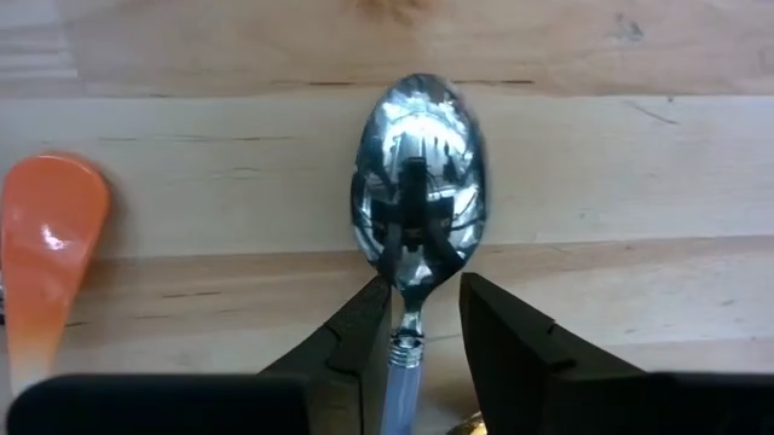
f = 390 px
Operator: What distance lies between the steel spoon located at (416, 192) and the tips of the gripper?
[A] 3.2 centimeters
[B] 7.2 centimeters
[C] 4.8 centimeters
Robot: A
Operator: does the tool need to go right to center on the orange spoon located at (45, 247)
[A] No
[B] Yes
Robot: A
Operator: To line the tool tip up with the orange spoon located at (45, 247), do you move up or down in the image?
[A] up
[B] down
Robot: A
